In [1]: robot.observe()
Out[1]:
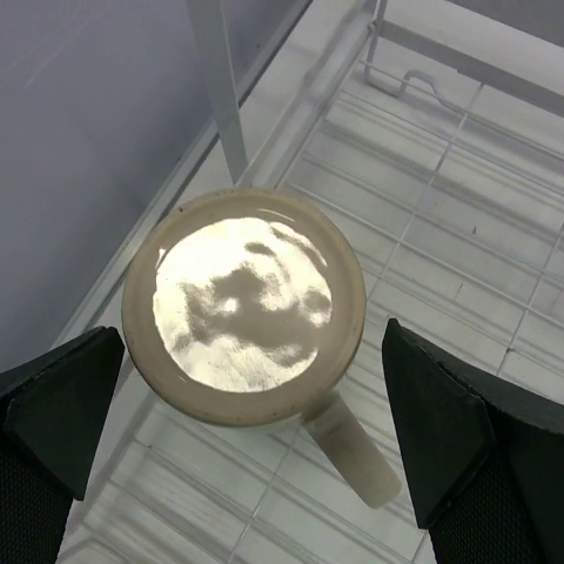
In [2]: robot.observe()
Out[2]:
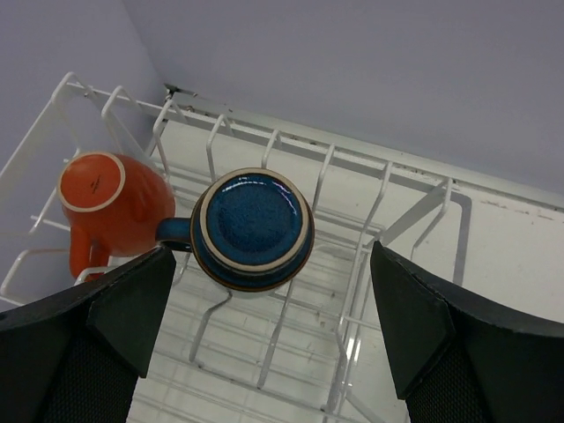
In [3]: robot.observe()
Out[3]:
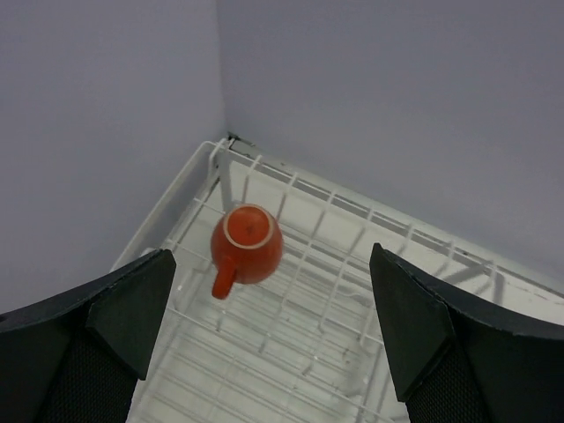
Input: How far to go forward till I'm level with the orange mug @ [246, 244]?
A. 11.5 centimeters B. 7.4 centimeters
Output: B.
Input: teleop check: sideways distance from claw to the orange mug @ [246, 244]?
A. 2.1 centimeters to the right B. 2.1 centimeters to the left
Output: B.
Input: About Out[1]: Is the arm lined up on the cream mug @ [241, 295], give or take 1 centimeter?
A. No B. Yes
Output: A.
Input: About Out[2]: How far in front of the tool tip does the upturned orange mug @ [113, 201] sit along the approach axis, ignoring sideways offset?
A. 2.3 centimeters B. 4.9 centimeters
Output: B.
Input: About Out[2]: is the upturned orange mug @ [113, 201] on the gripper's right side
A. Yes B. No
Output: B.
